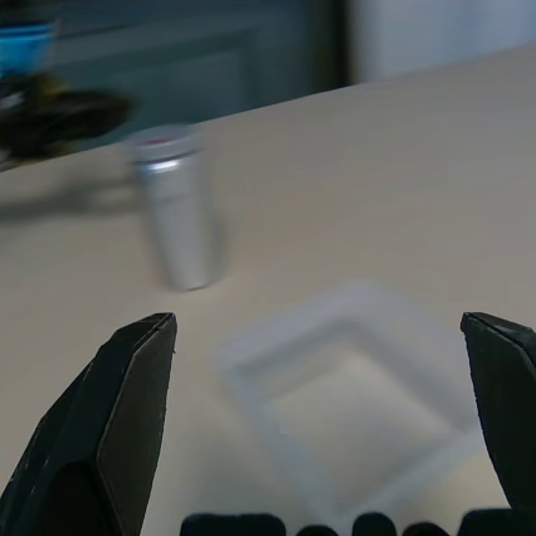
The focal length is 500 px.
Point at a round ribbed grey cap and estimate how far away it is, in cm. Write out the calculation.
Location: (156, 144)
Opposite edges: (129, 150), (200, 133)
Size in the image = √((200 − 129)² + (150 − 133)²) = 73 px
True size ≈ 5.0 cm
Distance from the camera = focal length × true size / size in the image = 500 × 5.0 / 73 = 34.2 cm
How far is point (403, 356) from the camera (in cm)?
28.7
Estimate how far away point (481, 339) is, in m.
0.11
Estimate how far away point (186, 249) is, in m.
0.37
